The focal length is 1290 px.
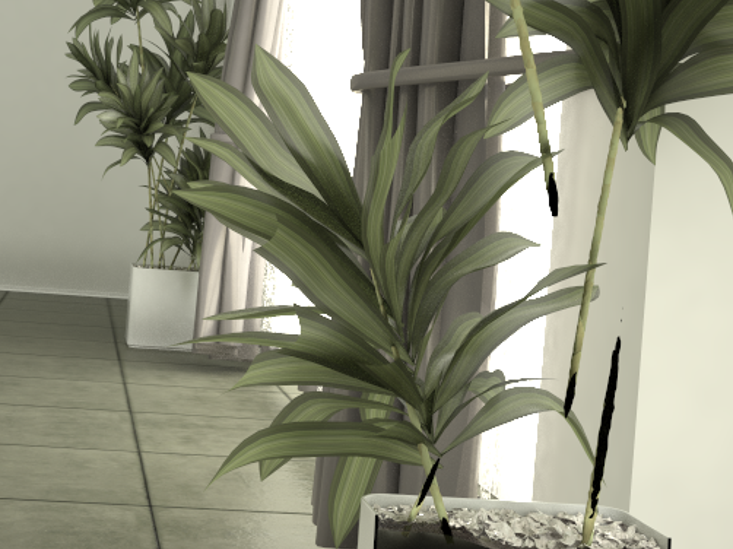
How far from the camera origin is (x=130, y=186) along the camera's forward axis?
8078 millimetres

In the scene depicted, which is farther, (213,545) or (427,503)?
(213,545)

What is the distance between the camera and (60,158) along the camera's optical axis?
314 inches

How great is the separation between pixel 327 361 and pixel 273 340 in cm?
8

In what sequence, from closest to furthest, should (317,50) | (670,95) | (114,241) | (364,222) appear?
(364,222), (670,95), (317,50), (114,241)

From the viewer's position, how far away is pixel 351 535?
243 cm

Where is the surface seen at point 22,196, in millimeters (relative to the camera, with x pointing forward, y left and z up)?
(7931, 2158, 486)

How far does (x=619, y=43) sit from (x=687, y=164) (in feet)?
1.00

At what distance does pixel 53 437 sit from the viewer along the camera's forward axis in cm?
351

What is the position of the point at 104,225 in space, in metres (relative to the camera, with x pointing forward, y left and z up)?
(8.06, 1.66, 0.31)

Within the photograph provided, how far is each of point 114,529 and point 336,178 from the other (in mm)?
1327

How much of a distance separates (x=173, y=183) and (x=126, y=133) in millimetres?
325

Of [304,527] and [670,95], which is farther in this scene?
[304,527]

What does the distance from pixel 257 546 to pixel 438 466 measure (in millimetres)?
1193

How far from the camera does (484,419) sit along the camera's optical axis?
5.12 ft

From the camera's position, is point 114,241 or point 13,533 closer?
point 13,533

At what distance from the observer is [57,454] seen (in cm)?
329

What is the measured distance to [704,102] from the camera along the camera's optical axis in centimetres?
197

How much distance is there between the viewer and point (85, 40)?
7953 millimetres

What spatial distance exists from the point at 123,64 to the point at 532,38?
382 centimetres

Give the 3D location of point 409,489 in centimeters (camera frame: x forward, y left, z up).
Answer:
(232, -7, -38)

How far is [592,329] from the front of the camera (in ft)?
7.08

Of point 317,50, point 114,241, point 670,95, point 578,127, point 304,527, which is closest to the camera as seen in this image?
point 670,95
